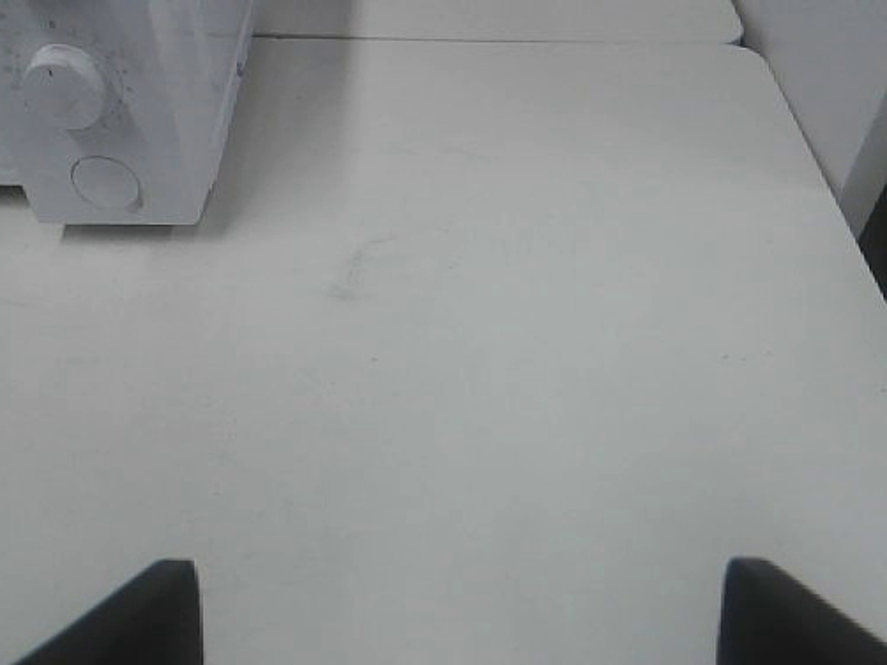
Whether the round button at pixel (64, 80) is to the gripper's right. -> No.
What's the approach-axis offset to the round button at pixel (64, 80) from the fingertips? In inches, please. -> 13.9
